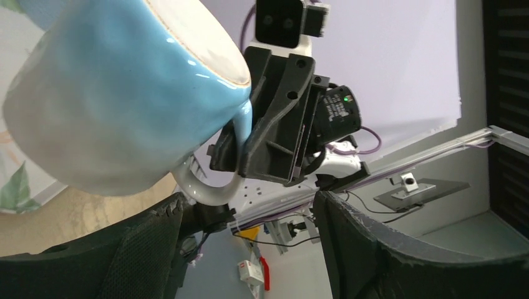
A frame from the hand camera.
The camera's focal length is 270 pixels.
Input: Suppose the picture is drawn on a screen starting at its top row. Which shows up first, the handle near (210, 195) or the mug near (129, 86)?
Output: the mug
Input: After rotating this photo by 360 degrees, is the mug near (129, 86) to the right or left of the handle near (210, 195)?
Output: left
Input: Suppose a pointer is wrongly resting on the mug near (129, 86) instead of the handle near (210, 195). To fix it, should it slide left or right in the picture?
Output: right
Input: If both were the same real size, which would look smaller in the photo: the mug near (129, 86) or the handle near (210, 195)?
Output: the handle
